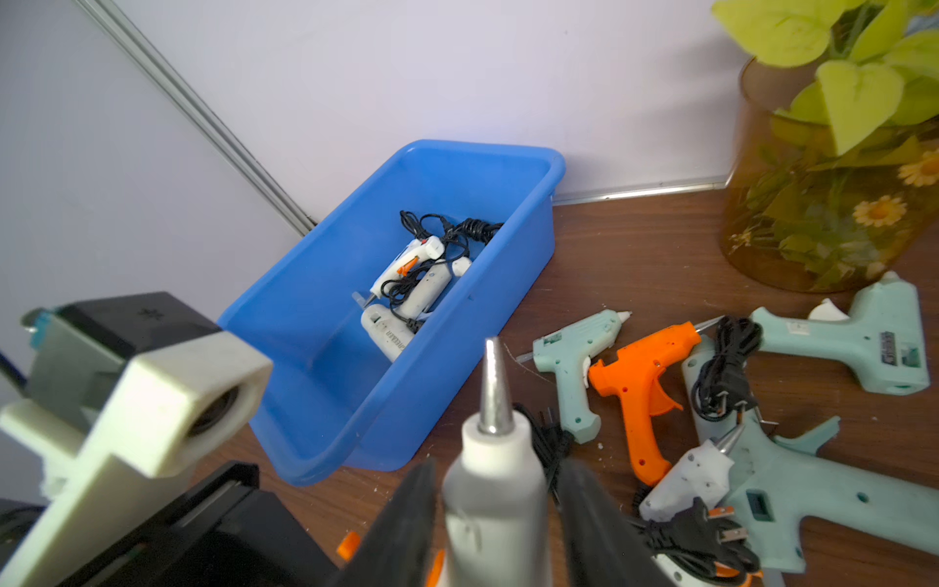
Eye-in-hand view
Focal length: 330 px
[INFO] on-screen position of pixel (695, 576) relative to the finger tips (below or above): Below.
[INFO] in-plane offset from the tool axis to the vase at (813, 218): 26.1 cm to the right, 2.0 cm up.
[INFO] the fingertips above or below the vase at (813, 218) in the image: Below.
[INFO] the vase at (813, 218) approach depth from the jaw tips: 20.6 cm.
